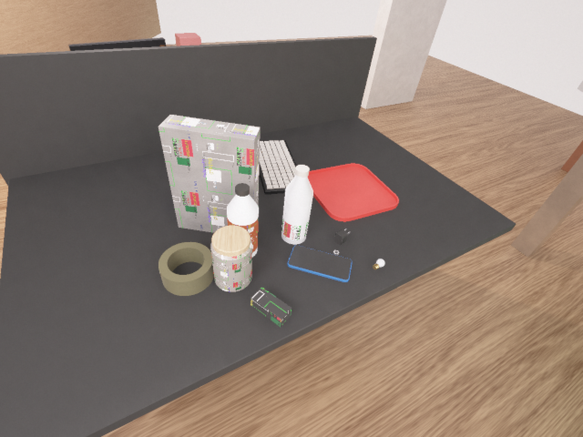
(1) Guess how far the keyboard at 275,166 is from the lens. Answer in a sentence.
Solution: The picture puts the keyboard at 275,166 at a depth of 41.2 inches.
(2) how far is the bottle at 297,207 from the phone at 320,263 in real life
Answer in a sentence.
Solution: distance from the phone at 320,263 to the bottle at 297,207 is roughly 5.8 inches
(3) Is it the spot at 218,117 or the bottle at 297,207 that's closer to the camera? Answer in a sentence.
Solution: Checking the spot at 218,117 against the bottle at 297,207, the one with less depth is the bottle at 297,207.
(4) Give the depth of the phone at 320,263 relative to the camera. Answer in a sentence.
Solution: The range from the camera to the phone at 320,263 is 30.1 inches.
